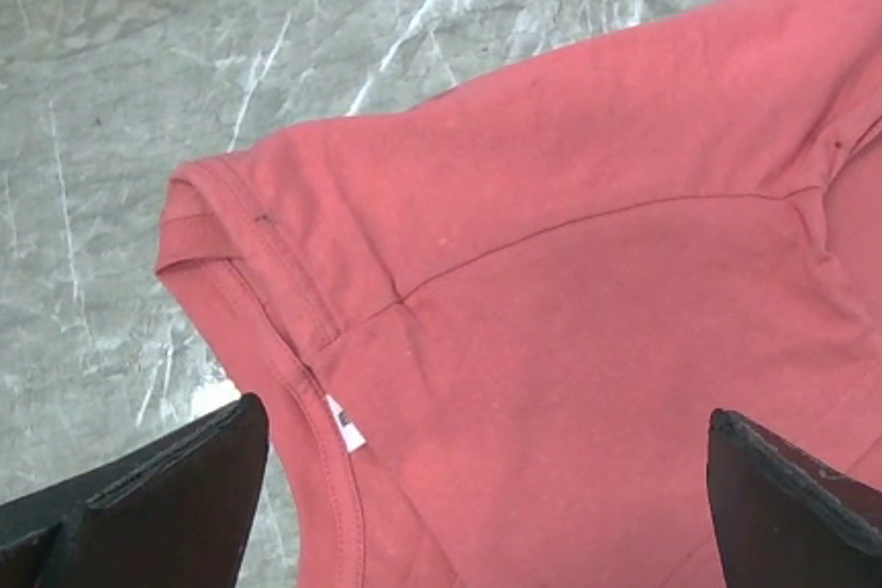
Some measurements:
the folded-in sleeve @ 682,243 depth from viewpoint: 329 millimeters
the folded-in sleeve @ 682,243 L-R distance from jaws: 72 millimeters right
